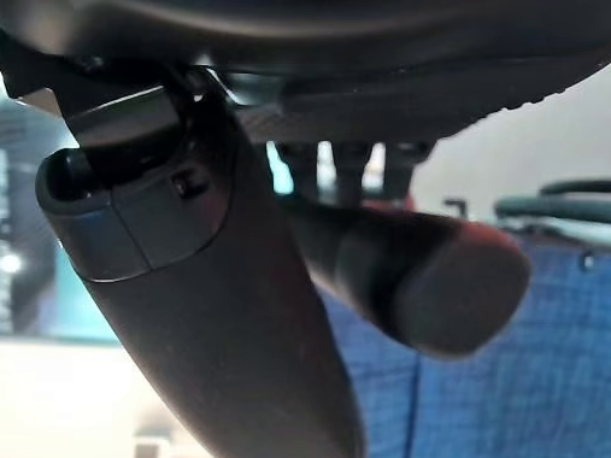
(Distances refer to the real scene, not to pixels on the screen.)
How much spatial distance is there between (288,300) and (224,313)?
13 millimetres

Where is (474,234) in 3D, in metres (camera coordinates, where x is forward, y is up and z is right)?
(0.099, -0.002, 0.046)

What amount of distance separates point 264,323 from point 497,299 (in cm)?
6.7

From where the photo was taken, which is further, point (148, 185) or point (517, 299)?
point (517, 299)

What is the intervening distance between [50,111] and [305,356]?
2.59 inches

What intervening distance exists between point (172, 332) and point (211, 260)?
1.7 centimetres

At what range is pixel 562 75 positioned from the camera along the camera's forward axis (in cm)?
6.4

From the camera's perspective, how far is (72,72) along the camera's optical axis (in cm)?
6.0

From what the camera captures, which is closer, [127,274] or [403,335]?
[127,274]

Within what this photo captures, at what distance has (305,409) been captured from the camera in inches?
2.98

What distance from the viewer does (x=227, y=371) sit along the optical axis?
0.069 meters

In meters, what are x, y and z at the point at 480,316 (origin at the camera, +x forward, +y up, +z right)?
(0.097, -0.024, 0.047)

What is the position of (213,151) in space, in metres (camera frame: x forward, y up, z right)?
(0.062, 0.013, -0.015)

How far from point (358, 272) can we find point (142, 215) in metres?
0.064

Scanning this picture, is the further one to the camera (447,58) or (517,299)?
(517,299)

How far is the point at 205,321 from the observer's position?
0.212 feet

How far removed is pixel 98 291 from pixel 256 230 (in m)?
0.031

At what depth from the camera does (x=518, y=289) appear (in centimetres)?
10.1

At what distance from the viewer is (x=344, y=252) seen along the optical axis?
0.366 ft

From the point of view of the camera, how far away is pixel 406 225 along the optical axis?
0.105m

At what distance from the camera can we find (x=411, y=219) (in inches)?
4.18
